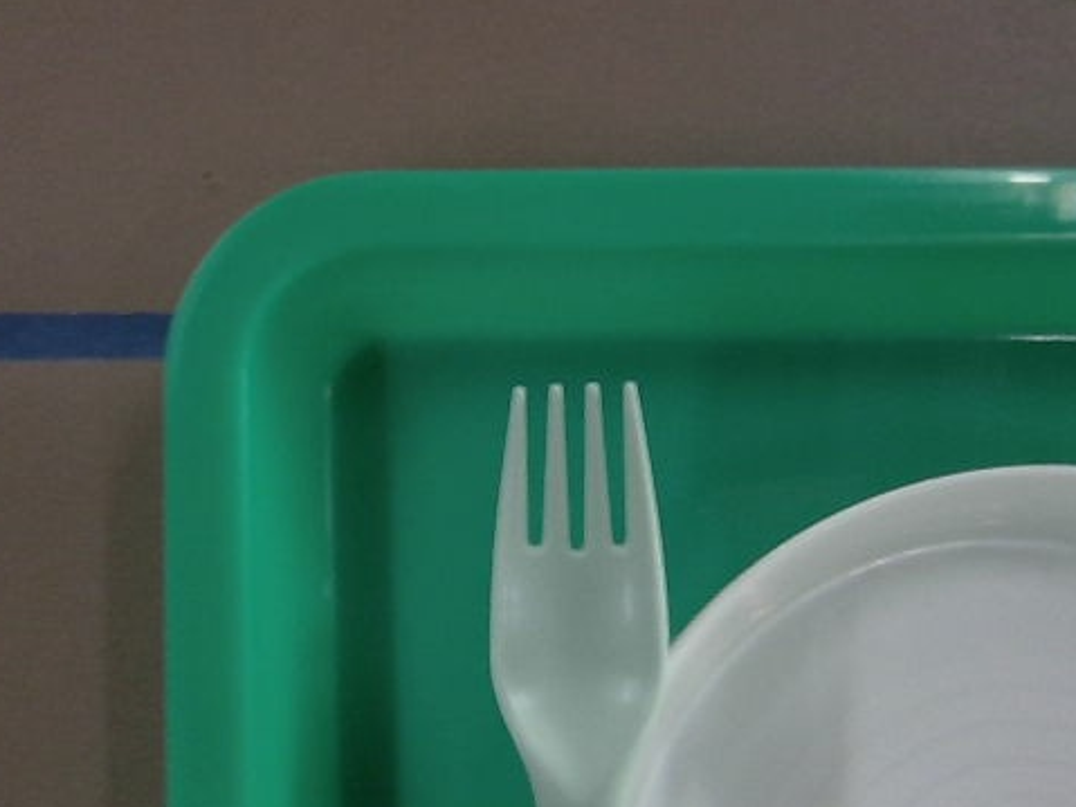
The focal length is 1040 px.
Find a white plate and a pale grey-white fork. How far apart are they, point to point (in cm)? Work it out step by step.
White plate: at (958, 751), depth ≈ 20.0 cm
Pale grey-white fork: at (576, 659), depth ≈ 15.9 cm
Offset across the image ≈ 8.0 cm
Depth offset = 20.0 − 15.9 = 4.1 cm
Total distance = √(offset across the image² + depth offset²) = √(8.0² + 4.1²) = 9.0 cm
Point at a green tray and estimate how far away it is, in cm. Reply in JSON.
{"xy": [259, 596], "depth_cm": 18.1}
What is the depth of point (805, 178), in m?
0.185
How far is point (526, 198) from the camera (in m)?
0.184
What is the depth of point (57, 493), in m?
0.210
